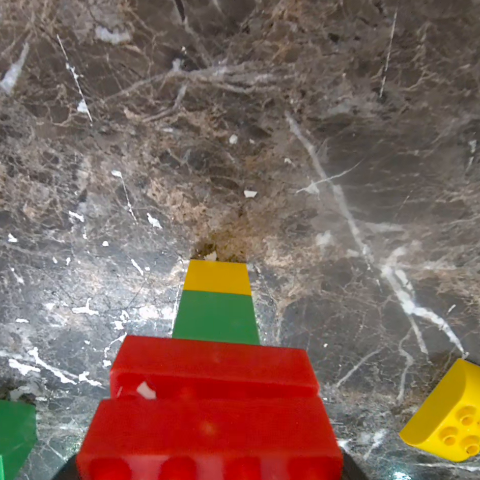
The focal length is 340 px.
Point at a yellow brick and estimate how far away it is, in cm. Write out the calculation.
Position in the image: (210, 276)
Edges: (187, 274), (248, 279)
Apparent size = √((248 - 187)² + (279 - 274)²) = 61 px
True size ≈ 3.1 cm
Distance = focal length × true size / apparent size = 340 × 3.1 / 61 = 17.3 cm
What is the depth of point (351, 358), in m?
0.21
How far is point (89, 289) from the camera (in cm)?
19.9
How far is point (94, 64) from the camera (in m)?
0.16
